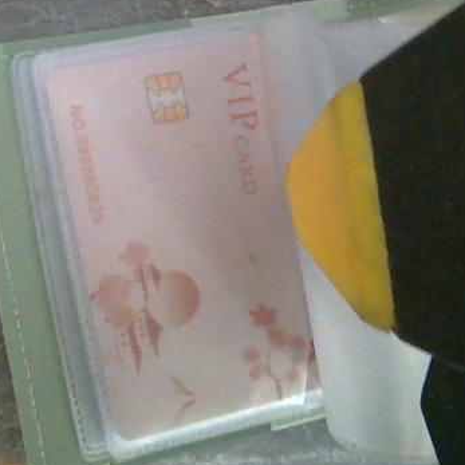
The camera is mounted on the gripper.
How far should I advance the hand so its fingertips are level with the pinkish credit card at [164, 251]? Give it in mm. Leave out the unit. 34
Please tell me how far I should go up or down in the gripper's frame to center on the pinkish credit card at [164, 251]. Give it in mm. up 5
